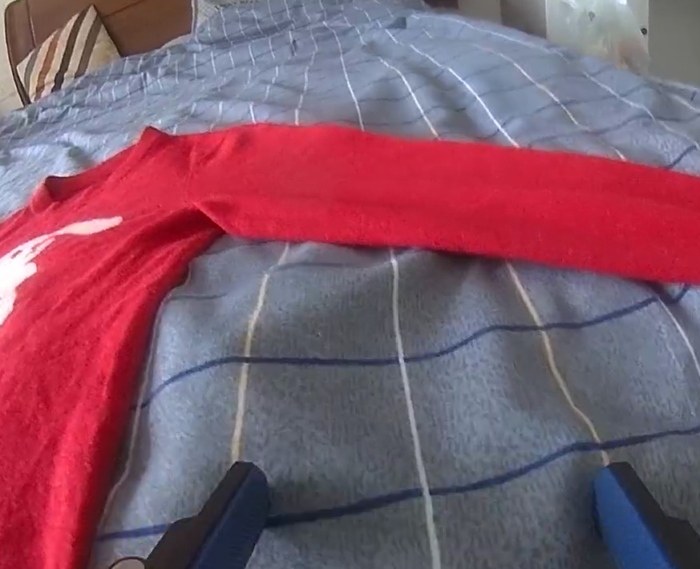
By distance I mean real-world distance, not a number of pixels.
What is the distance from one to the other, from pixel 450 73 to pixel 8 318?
1.308 feet

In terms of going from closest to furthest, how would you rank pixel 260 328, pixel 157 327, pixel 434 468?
pixel 434 468, pixel 260 328, pixel 157 327

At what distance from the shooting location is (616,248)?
17.1 centimetres

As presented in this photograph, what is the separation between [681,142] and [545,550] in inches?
9.83

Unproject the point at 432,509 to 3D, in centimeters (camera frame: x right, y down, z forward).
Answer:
(1.9, 5.4, 10.9)

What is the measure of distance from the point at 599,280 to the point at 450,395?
0.08 m

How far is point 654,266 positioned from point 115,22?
6.517ft

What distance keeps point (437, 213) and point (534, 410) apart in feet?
0.35

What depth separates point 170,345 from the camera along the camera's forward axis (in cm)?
17.7

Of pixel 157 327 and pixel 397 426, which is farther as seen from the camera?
pixel 157 327

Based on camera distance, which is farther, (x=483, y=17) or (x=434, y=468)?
(x=483, y=17)

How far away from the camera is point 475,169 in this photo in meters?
0.25

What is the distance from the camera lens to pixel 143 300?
204 mm

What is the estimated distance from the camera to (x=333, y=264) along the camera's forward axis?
7.93 inches

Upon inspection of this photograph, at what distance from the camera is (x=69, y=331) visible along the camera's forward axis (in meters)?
0.20

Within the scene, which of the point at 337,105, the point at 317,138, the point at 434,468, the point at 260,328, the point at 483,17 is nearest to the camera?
the point at 434,468

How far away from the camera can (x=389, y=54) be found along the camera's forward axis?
0.61 meters

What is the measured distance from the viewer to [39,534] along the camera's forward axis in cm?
11.8

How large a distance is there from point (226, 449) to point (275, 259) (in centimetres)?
10.8

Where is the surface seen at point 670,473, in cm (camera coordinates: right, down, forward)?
(8.3, 4.8, 10.2)

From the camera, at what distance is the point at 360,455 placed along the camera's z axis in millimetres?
126

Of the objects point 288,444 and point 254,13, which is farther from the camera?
point 254,13

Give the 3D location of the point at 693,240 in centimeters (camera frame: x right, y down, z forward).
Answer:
(13.4, -2.1, 16.1)
